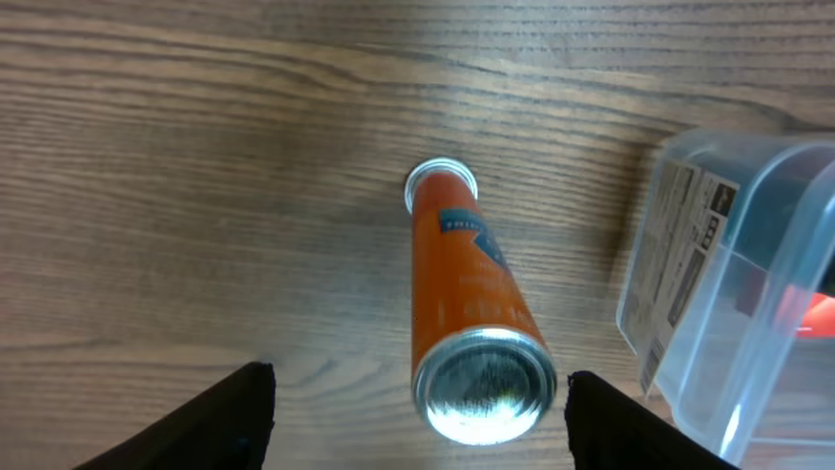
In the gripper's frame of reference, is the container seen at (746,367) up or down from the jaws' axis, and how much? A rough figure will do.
Down by 0.02 meters.
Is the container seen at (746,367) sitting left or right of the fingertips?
Right.
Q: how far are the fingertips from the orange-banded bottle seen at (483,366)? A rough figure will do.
0.02 meters.
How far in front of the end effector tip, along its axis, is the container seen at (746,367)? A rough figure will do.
0.03 meters.
